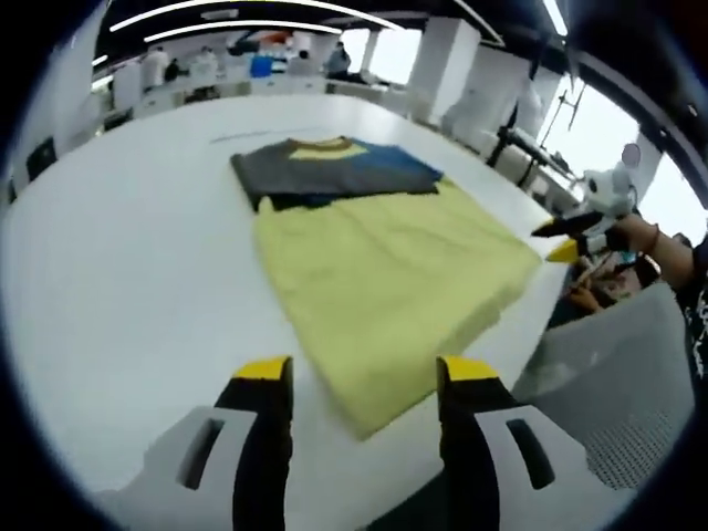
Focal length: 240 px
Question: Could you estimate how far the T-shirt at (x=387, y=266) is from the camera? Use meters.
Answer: Depth: 0.211 meters.

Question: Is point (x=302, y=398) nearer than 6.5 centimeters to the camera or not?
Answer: nope

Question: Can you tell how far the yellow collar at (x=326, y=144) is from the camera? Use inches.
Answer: It's roughly 15.3 inches from the lens.

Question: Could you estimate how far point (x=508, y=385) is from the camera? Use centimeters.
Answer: About 15.1 centimeters from the camera.

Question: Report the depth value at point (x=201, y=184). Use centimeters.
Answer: 24.2 centimeters from the camera.

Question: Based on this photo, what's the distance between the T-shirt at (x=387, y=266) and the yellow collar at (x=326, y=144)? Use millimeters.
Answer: Somewhere around 294 millimeters.

